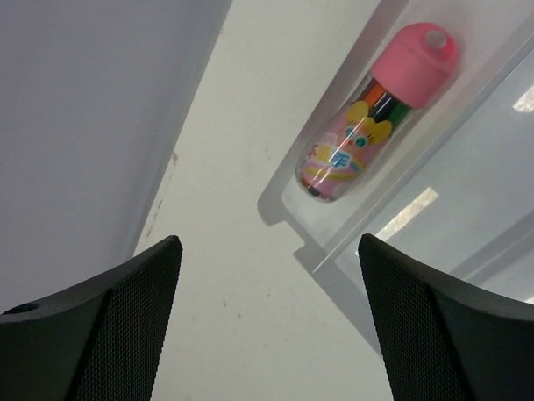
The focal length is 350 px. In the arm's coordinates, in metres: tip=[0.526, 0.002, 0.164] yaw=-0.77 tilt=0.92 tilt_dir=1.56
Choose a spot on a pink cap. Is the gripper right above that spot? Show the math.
Pink cap: pixel (417, 62)
Where the gripper would land: (405, 181)
Offset right in the image: about 0.015 m
Offset up in the image: about 0.079 m
Image right, in the arm's axes = (cos(yaw), sin(yaw)) = (cos(-0.77), sin(-0.77)) = (0.718, -0.696)
Image up, in the arm's axes = (-sin(yaw), cos(yaw)) = (0.696, 0.718)
Move = offset right * image right + offset up * image up = 0.015 * (0.718, -0.696) + 0.079 * (0.696, 0.718) = (0.066, 0.046) m
Target = tip + move = (0.526, 0.002) + (0.066, 0.046) = (0.592, 0.048) m
Length of the move = sqrt(0.066^2 + 0.046^2) = 0.080 m
Lined up (within 0.02 m)? 0.080 >= 0.02, so no
